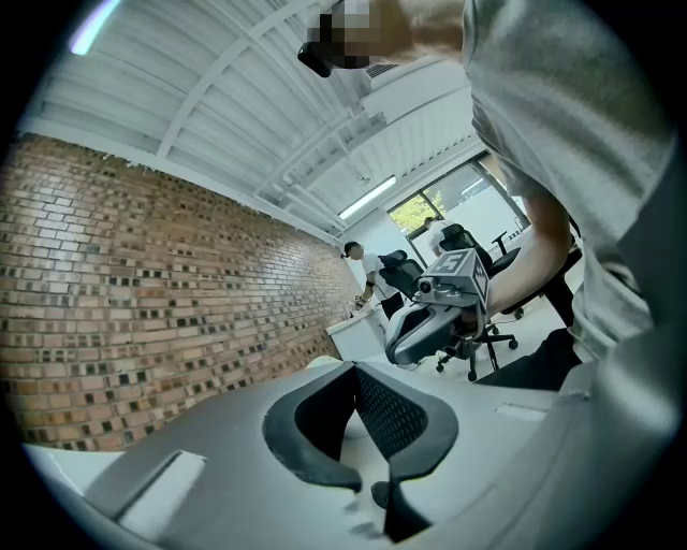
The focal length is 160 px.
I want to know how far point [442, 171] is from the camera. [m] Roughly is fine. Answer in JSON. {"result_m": 3.1}
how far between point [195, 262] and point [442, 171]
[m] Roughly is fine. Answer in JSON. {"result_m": 4.7}
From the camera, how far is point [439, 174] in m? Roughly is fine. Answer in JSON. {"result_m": 3.2}
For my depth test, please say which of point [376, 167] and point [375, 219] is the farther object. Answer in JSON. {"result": "point [375, 219]"}
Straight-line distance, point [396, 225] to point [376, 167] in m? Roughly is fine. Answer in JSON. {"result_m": 1.3}
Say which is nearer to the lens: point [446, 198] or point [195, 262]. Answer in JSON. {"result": "point [195, 262]"}
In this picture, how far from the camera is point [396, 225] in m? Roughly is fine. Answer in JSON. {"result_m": 3.4}
